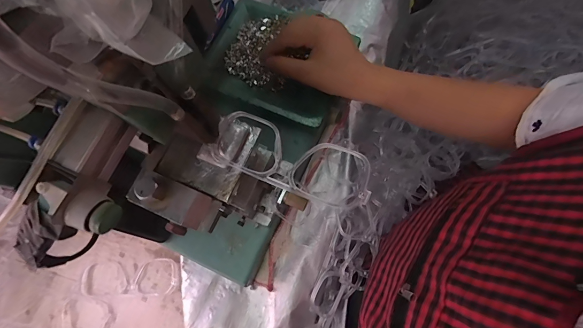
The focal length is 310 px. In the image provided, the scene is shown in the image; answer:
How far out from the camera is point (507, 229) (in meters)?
0.247

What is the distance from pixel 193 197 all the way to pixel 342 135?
290mm

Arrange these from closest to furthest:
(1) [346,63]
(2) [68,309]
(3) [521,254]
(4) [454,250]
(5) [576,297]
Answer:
(5) [576,297]
(3) [521,254]
(4) [454,250]
(1) [346,63]
(2) [68,309]

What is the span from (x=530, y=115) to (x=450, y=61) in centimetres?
50.6

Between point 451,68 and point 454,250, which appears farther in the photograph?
point 451,68

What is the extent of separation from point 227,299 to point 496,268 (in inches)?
12.88

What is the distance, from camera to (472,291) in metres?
0.233

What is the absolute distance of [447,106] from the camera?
39.2 centimetres

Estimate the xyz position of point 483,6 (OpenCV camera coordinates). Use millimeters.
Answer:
(471, -386, 753)

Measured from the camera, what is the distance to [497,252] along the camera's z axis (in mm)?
238

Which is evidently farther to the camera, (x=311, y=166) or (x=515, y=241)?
(x=311, y=166)

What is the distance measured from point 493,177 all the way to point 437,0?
0.791 m

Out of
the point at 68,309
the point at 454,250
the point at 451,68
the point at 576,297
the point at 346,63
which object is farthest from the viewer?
the point at 451,68

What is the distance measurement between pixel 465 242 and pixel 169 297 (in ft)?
1.281

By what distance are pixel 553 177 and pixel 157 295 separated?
47.6 cm

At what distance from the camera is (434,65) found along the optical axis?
2.652 ft

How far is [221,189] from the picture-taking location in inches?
10.82

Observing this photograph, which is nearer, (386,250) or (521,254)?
(521,254)

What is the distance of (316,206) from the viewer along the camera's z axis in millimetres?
436

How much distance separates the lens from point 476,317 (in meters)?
0.217

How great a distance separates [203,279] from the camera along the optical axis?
43.2 centimetres

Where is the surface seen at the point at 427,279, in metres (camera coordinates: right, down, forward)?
(0.123, 0.104, 0.278)

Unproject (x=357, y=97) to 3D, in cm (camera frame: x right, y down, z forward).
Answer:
(8.3, -8.4, 38.8)
